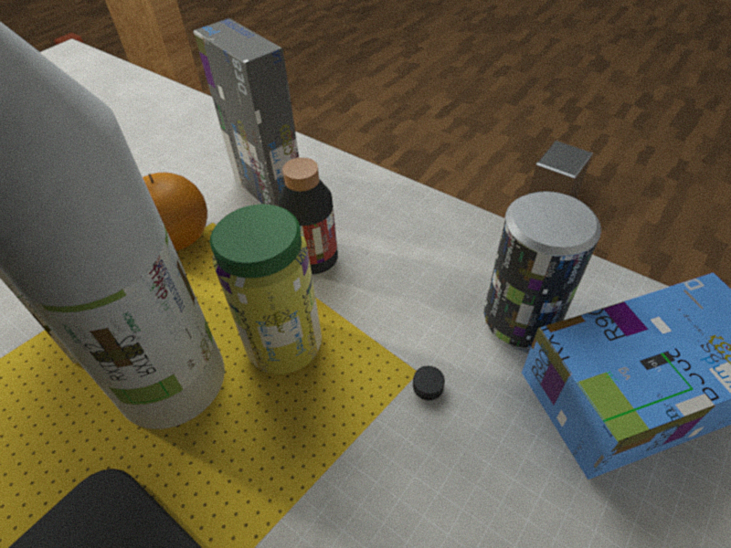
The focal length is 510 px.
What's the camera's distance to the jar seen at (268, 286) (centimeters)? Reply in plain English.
The photo places the jar seen at (268, 286) at a depth of 33.8 centimeters.
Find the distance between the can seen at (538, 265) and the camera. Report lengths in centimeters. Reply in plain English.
Relative to the camera, the can seen at (538, 265) sits at a depth of 35.7 centimeters.
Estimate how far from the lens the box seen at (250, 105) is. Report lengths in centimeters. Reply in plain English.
Relative to the camera, the box seen at (250, 105) sits at a depth of 45.9 centimeters.
